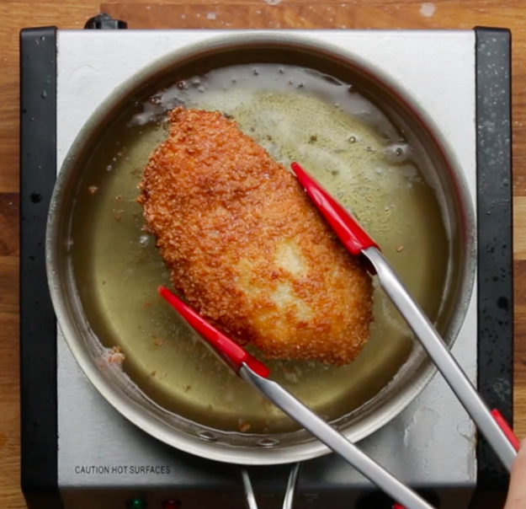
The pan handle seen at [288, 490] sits 64.1 cm from the camera.
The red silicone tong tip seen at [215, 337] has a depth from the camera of 63.3 cm.
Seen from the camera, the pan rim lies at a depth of 63.8 cm.
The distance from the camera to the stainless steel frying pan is 68.5 cm.
